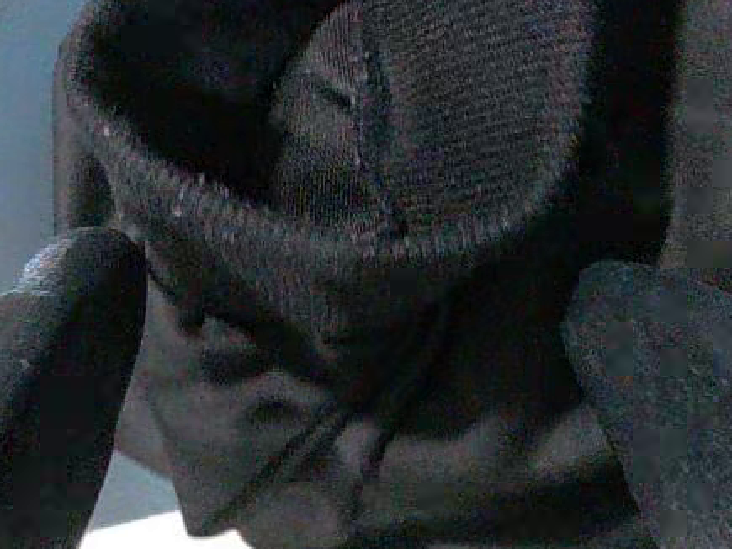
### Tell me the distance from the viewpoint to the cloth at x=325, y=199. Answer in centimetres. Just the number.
9.8

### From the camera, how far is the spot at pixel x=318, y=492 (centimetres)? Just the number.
12.0

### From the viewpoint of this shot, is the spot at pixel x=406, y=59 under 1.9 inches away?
no

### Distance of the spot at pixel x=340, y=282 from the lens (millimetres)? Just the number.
73

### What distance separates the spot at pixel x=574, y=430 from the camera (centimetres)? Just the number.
10.9

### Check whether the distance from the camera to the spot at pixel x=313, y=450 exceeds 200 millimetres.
no

